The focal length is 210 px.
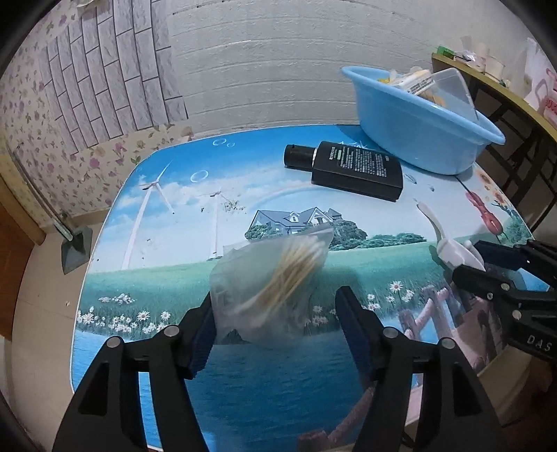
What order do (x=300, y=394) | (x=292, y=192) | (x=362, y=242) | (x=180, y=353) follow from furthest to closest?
(x=292, y=192) > (x=362, y=242) > (x=300, y=394) > (x=180, y=353)

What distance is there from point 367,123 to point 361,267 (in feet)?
0.659

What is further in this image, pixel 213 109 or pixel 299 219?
pixel 213 109

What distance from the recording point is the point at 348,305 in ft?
0.303

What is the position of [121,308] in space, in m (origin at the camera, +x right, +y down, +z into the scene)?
(-0.124, 0.060, 0.126)

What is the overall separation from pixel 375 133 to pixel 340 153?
0.088 meters

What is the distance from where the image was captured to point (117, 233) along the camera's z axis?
176 mm

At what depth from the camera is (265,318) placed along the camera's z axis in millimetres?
112

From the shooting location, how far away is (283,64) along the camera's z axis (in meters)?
0.509

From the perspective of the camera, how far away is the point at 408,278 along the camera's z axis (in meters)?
0.135

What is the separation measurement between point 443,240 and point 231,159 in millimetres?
236

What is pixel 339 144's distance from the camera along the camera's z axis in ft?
0.686

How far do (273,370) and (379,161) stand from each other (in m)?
0.199

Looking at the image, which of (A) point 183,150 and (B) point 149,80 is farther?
(B) point 149,80

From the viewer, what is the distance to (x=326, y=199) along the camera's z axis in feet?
0.619

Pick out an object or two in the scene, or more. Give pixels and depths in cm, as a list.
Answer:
- black bottle (352, 169): 18.1 cm
- scenery-print table (173, 243): 16.4 cm

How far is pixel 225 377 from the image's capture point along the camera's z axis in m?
0.101

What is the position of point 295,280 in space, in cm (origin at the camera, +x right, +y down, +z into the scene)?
(0.9, 2.7, 12.0)
